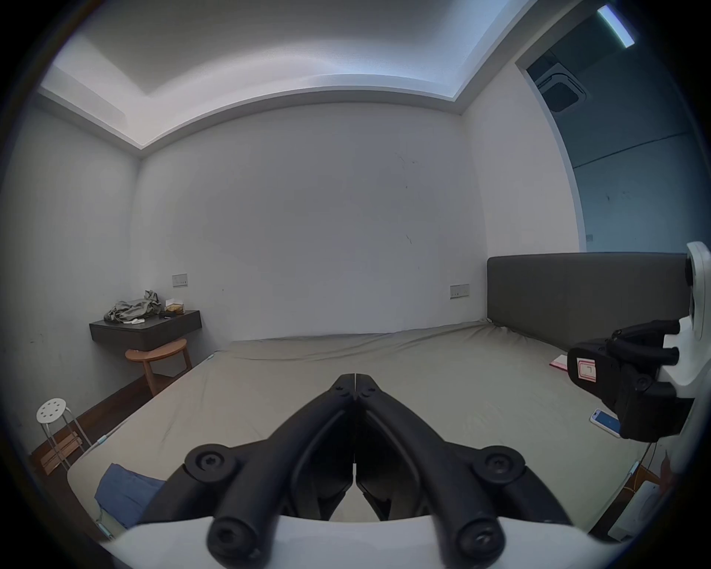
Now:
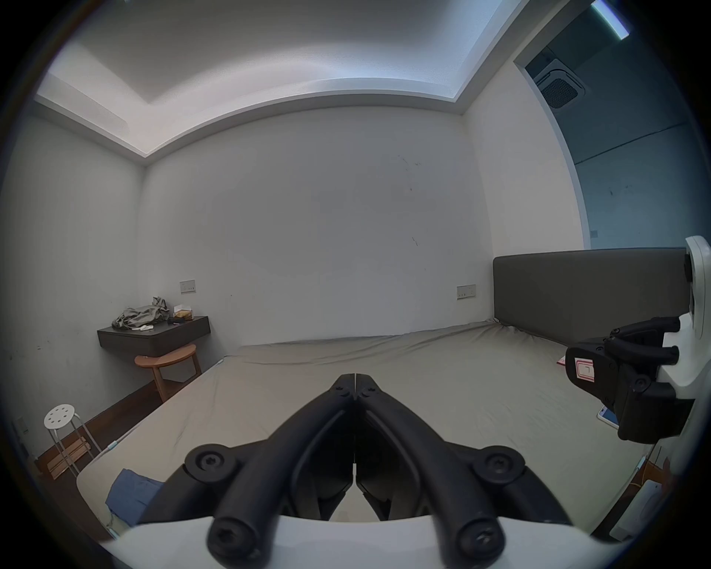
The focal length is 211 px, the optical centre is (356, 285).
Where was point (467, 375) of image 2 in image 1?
[459, 374]
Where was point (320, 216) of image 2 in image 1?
[315, 212]
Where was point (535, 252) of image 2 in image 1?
[530, 254]
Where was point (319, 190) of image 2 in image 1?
[314, 186]
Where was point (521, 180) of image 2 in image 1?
[518, 182]
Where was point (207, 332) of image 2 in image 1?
[198, 326]
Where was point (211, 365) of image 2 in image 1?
[201, 360]
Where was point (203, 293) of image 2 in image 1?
[195, 287]
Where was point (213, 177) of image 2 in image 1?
[208, 171]
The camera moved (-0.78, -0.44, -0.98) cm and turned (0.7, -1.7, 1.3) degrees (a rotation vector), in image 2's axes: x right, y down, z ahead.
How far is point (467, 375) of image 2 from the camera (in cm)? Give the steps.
In image 1: (459, 374)
Lens distortion: too large to triangulate
Depth ≈ 77.7 cm
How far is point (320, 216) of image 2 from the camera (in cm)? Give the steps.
In image 1: (315, 212)
Lens distortion: small
Corrected for the turn = (315, 212) rotated by (-0.7, 1.7, -1.3) degrees = (320, 216)
Disparity in x = 320 - 320 = 0 px, too small to triangulate
Depth ≈ 139.2 cm
